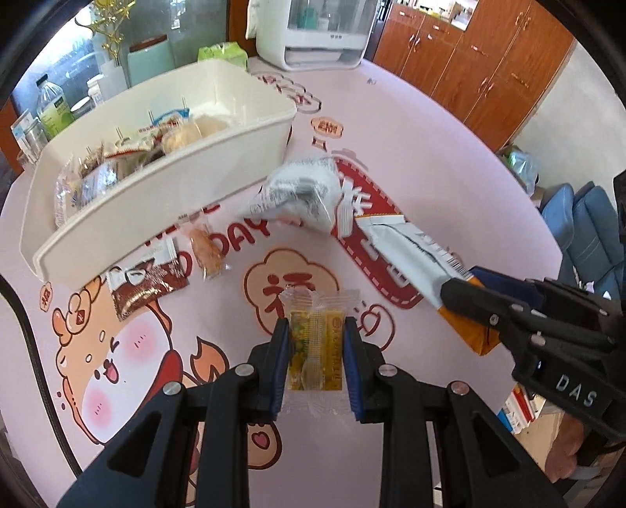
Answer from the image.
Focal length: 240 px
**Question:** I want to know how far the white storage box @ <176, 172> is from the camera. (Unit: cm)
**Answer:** roughly 16.6 centimeters

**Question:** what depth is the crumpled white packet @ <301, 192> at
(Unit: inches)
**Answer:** roughly 7.6 inches

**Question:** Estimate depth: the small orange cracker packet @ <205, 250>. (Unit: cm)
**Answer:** roughly 19.7 centimeters

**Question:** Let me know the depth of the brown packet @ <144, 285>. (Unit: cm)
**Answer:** roughly 17.7 centimeters

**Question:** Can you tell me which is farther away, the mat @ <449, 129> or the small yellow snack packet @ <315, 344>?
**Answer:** the mat

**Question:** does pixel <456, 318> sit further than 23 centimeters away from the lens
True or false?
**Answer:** false

